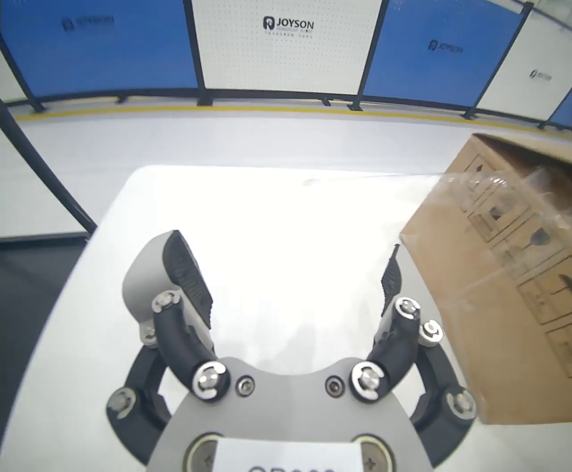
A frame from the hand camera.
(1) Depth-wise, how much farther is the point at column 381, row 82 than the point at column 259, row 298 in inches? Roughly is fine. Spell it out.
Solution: sixty-nine inches
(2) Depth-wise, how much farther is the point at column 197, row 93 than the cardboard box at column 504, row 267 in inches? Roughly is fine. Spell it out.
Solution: sixty-six inches
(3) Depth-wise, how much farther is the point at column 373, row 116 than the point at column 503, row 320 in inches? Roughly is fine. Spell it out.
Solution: seventy-six inches
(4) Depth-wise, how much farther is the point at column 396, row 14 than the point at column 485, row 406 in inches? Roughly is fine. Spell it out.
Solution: fifty-six inches
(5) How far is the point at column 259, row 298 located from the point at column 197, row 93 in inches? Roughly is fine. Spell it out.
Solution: eighty-eight inches
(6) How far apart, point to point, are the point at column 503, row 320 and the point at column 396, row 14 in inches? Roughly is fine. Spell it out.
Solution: ninety-seven inches
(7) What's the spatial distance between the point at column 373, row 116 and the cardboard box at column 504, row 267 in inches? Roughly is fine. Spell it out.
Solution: ninety-three inches
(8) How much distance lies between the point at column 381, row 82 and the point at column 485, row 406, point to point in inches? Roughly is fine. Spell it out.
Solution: one hundred one inches
